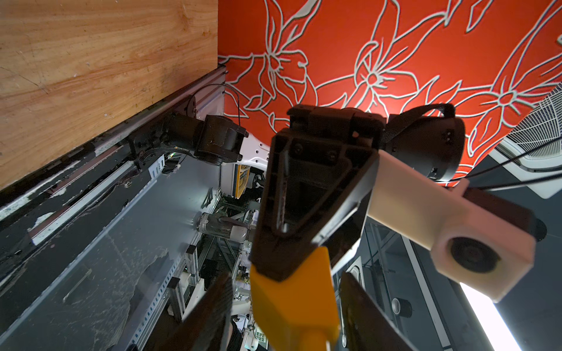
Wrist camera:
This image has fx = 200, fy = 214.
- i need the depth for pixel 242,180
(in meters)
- The depth is 0.943 m.
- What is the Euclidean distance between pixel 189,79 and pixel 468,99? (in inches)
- Estimated: 30.9 in.
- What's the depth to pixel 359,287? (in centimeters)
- Around 8.0 cm.
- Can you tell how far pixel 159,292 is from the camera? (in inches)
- Approximately 21.9 in.
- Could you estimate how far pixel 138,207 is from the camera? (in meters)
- About 0.370 m.
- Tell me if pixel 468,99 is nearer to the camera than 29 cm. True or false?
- False
